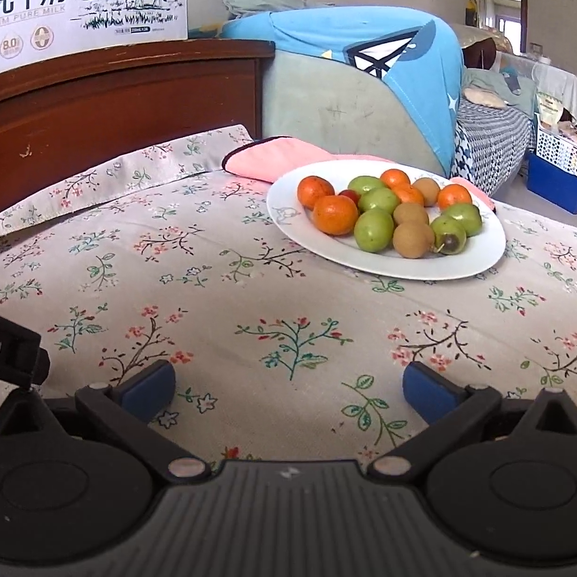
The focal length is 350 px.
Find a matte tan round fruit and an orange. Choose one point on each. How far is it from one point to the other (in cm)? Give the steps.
Matte tan round fruit: pixel (406, 212), depth: about 23.9 cm
Orange: pixel (336, 213), depth: about 23.6 cm
Gap across the image: about 5.3 cm
Depth gap = 23.9 - 23.6 = 0.3 cm
Distance = sqrt(gap across the image^2 + depth gap^2) = sqrt(5.3^2 + 0.3^2) = 5.3 cm
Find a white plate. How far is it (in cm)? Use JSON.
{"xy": [484, 250], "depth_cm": 23.0}
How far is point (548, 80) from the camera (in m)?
1.470
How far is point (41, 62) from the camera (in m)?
0.234
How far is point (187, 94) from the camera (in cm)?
41.1
